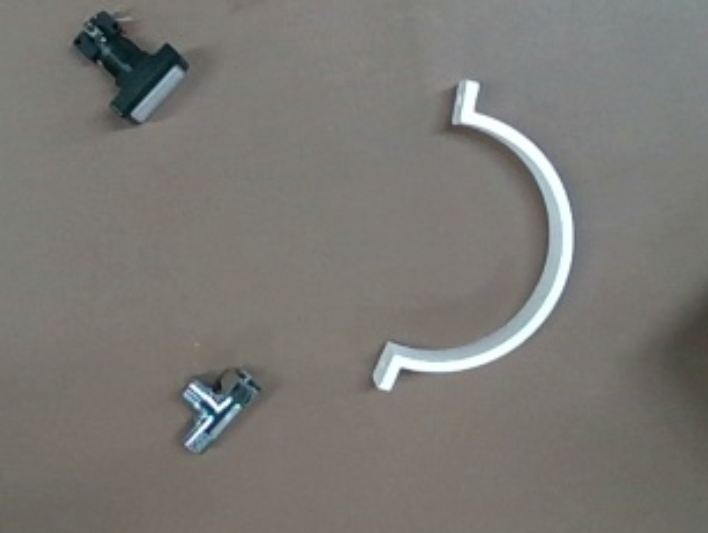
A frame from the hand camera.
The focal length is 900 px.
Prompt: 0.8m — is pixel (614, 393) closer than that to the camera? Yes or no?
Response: Yes.

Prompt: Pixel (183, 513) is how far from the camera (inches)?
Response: I'd say 22.5in.

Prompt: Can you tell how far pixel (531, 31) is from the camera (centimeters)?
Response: It's 56.1cm away.

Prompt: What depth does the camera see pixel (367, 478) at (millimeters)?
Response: 583mm, roughly.

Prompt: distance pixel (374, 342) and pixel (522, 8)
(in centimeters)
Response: Best guess: 22.5cm.

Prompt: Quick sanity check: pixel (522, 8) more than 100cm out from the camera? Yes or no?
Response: No.

